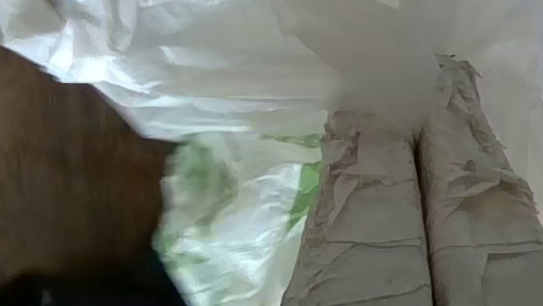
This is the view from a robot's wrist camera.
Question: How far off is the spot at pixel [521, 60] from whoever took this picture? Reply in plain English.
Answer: The spot at pixel [521, 60] has a depth from the camera of 24.1 in.

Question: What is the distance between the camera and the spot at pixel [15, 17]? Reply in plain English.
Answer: The spot at pixel [15, 17] is at a depth of 30.7 in.

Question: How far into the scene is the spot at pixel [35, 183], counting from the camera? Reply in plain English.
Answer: The estimated depth of the spot at pixel [35, 183] from the camera is 34.6 in.

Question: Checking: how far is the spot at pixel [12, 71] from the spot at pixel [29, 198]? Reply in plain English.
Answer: Straight-line distance, the spot at pixel [12, 71] to the spot at pixel [29, 198]: 6.8 in.

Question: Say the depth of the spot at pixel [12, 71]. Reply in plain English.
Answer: The spot at pixel [12, 71] is at a depth of 32.6 in.

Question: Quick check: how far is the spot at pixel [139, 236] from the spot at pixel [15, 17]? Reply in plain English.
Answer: The spot at pixel [15, 17] lies at a distance from the spot at pixel [139, 236] of about 12.1 in.

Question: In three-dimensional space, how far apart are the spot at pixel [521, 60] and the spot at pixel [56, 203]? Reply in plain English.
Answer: The 3D distance between the spot at pixel [521, 60] and the spot at pixel [56, 203] comes to 24.3 in.

